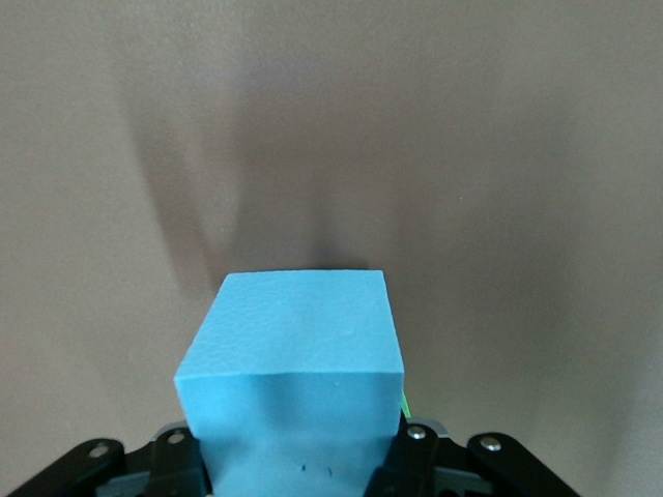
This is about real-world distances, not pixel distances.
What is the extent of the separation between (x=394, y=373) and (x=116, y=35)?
12.6 centimetres

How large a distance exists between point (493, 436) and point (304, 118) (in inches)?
4.36

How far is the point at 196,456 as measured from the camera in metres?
0.104

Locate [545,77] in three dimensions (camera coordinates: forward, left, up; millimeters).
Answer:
(130, -69, 57)

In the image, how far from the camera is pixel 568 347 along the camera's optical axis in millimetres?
179

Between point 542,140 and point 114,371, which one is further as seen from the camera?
point 114,371

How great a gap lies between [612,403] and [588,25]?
172 millimetres

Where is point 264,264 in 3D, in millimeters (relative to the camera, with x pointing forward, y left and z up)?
(154, 27, -6)

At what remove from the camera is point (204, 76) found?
0.409 feet

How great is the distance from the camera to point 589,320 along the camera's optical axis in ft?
0.569

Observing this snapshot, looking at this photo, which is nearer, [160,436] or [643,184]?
[160,436]

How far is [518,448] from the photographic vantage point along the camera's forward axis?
104 mm

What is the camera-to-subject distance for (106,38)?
0.394 feet

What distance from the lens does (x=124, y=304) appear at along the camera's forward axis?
0.513ft

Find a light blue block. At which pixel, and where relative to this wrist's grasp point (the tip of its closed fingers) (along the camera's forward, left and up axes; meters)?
[292,363], offset (-0.064, 0.000, 0.031)

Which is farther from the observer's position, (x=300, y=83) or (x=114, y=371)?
(x=114, y=371)

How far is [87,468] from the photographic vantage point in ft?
0.324

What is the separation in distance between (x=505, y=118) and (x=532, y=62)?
0.018 metres
